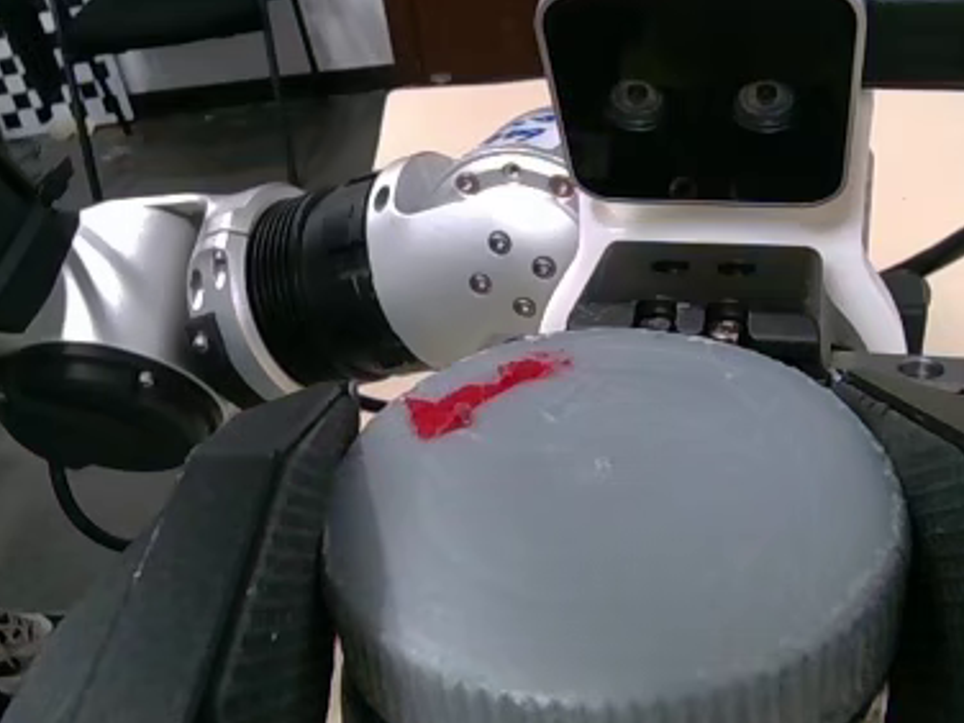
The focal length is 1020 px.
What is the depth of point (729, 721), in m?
0.067
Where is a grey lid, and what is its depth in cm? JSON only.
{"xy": [616, 490], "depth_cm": 8.1}
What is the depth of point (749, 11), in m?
0.129
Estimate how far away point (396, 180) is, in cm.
26.0
